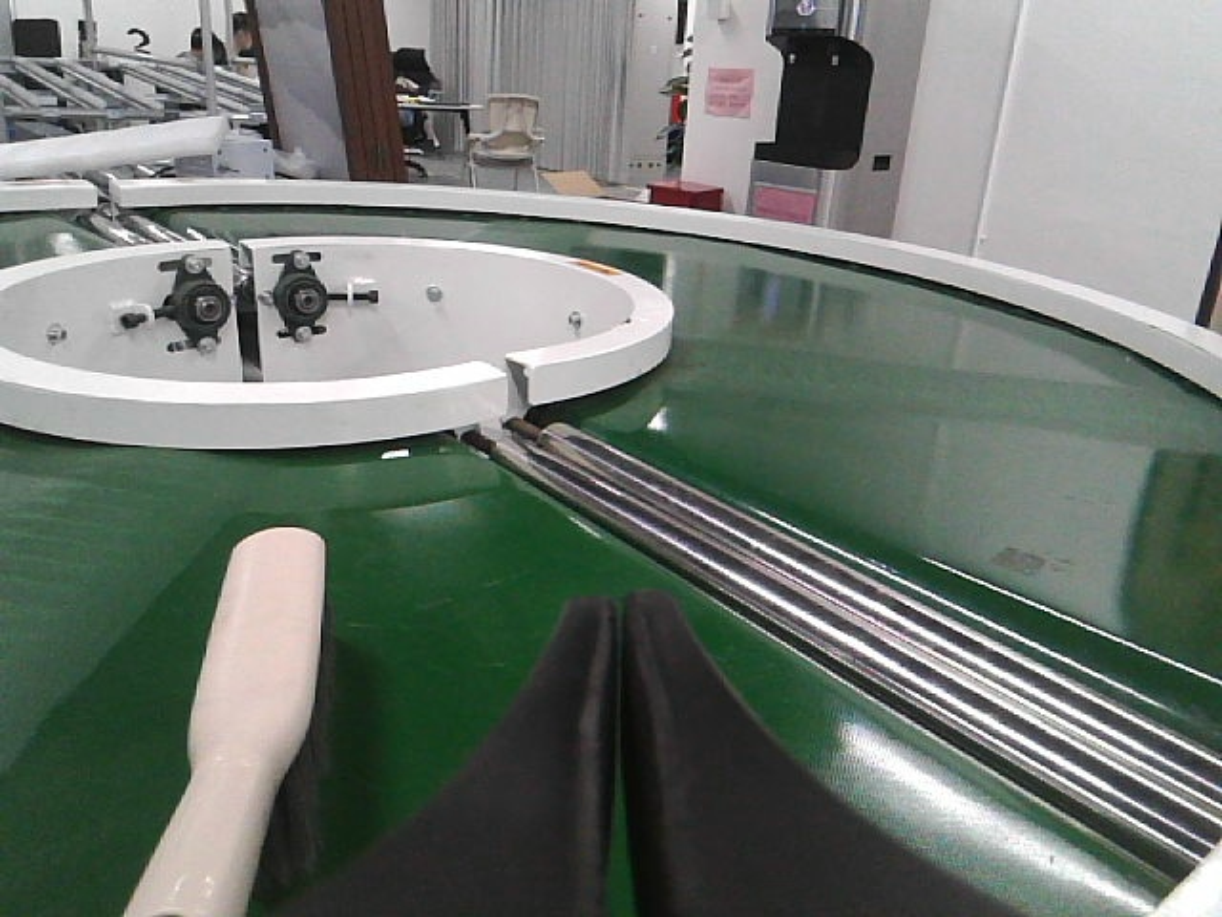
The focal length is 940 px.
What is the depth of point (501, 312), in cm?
114.5
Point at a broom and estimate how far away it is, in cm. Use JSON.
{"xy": [239, 709], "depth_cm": 29.1}
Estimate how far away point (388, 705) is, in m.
0.39
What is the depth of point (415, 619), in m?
0.45
